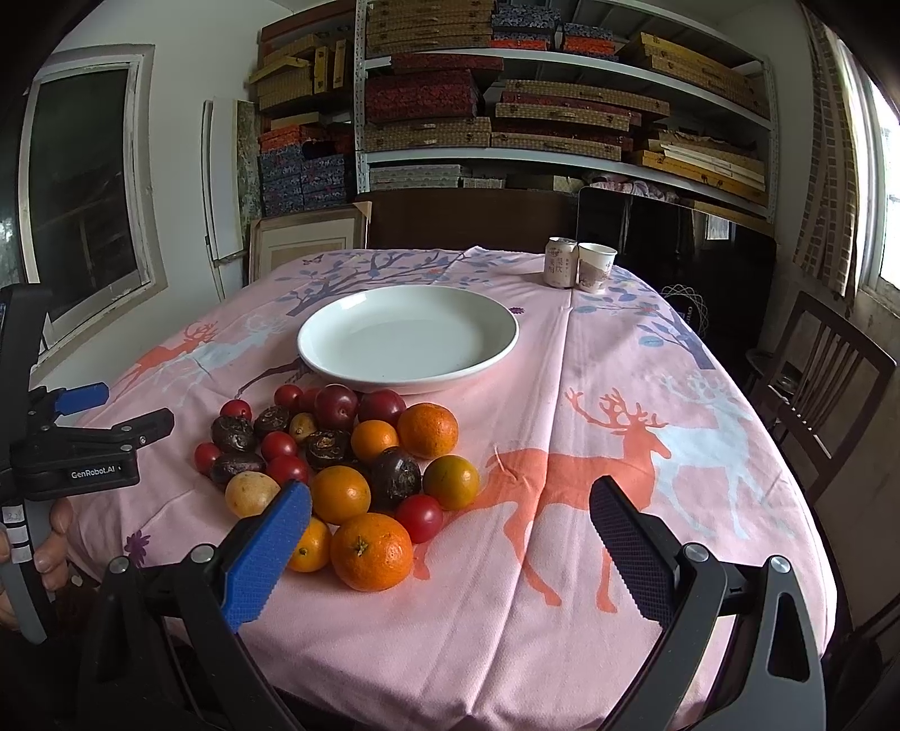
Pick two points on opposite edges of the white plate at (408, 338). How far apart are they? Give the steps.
True size ~ 24.7 cm
Edges: (297, 343), (517, 335)
Apparent size = sqrt((517 - 297)**2 + (343 - 335)**2) = 220 px
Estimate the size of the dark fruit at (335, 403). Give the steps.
True size ~ 3.7 cm
Edges: (334, 429), (337, 384)
Apparent size = sqrt((337 - 334)**2 + (429 - 384)**2) = 45 px
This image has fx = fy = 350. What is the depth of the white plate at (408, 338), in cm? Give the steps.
Distance = focal length * true size / apparent size = 350 * 24.7 / 220 = 39.3 cm
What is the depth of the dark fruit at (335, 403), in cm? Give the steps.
Distance = focal length * true size / apparent size = 350 * 3.7 / 45 = 28.8 cm
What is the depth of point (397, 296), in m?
0.49
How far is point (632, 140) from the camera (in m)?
1.06
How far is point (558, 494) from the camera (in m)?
0.23
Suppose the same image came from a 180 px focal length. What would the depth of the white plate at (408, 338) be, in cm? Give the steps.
Distance = focal length * true size / apparent size = 180 * 24.7 / 220 = 20.2 cm
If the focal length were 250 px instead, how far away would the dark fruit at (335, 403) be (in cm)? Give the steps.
Distance = focal length * true size / apparent size = 250 * 3.7 / 45 = 20.6 cm
